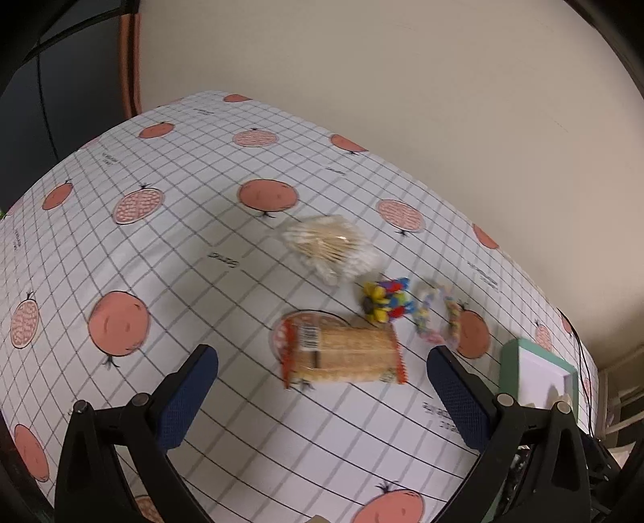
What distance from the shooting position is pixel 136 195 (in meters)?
0.236

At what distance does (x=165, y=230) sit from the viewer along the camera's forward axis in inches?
8.76

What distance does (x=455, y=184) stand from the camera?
1.234 ft

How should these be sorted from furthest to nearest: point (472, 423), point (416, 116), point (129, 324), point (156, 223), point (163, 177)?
point (416, 116) → point (163, 177) → point (156, 223) → point (129, 324) → point (472, 423)

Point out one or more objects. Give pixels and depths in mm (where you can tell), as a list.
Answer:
- tablecloth (180,241): 220 mm
- pastel bracelet (437,315)
- green box (509,369): 213 mm
- cracker pack (342,353): 178 mm

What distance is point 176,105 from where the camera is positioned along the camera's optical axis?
1.257ft

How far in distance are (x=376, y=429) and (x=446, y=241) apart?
26.6cm

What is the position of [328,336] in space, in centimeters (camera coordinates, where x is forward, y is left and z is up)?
(18.2, -0.5, -4.5)

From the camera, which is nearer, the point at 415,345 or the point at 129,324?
the point at 129,324

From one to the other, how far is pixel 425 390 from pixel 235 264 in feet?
0.707

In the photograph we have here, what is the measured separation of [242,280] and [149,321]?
0.095 m

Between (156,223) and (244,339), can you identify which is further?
(156,223)

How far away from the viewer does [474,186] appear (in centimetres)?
36.0

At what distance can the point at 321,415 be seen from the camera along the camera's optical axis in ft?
0.566

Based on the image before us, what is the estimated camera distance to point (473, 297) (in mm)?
279

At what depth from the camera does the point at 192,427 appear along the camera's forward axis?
14.2cm

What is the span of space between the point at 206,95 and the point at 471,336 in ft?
2.292

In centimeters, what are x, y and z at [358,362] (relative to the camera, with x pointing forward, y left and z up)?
(17.8, -2.8, -6.5)
